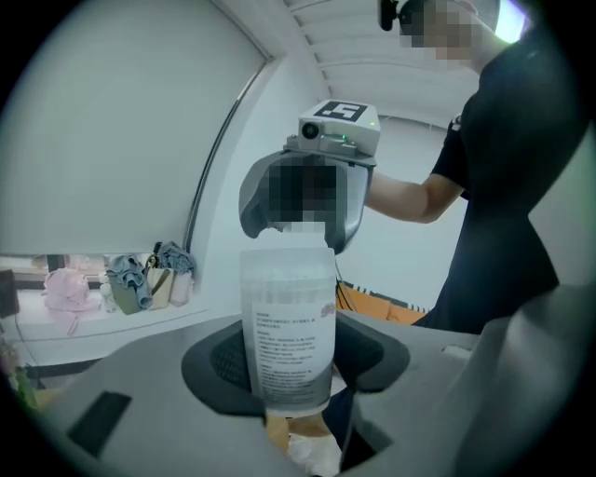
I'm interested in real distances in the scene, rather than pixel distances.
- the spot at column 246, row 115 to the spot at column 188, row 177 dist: 61.0 centimetres
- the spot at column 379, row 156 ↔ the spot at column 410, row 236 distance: 101.0 centimetres
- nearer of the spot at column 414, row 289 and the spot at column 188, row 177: The spot at column 188, row 177
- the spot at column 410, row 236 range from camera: 125.3 centimetres
